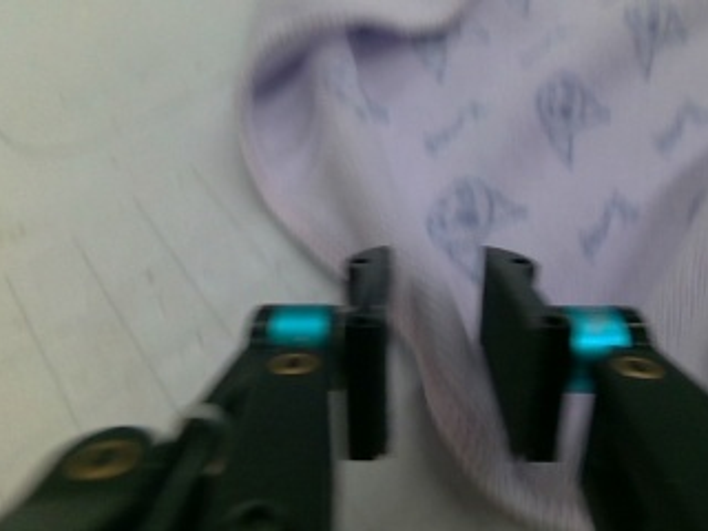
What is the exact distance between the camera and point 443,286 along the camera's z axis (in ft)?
0.354

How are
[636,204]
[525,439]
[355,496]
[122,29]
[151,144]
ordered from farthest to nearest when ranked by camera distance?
[122,29] → [151,144] → [636,204] → [355,496] → [525,439]

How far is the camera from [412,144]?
148 millimetres

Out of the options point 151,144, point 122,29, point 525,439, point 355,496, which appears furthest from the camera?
point 122,29

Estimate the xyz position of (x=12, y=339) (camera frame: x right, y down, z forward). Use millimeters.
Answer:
(-89, 19, 132)

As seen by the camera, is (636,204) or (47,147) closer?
(636,204)

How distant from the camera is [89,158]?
0.532ft

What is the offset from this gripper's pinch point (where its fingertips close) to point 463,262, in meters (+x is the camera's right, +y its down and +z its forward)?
(0.009, -0.008, 0.006)

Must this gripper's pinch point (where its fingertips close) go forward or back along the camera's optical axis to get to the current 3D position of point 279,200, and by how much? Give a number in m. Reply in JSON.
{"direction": "forward", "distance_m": 0.025}

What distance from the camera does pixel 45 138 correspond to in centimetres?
16.8

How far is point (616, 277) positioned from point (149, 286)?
123 mm

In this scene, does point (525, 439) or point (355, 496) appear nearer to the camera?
point (525, 439)

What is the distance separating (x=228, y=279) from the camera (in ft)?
0.447

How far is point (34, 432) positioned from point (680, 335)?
0.492ft

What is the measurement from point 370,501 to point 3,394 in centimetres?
9.4

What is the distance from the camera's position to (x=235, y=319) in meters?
0.130

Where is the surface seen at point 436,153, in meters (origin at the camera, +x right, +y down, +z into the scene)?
(0.026, -0.034, 0.145)

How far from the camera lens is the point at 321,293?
11.9 centimetres

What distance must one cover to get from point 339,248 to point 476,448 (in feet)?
0.186

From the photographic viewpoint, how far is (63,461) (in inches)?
2.23

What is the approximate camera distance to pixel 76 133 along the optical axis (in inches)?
6.60

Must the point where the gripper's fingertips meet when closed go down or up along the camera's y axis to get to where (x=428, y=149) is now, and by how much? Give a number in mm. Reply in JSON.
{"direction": "up", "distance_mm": 43}

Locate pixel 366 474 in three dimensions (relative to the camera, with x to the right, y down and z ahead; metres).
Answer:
(0.003, 0.048, 0.109)

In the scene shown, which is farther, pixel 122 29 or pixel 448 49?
pixel 122 29

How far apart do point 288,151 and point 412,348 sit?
79 millimetres

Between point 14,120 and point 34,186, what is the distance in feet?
0.109

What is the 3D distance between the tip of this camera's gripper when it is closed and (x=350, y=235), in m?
0.026
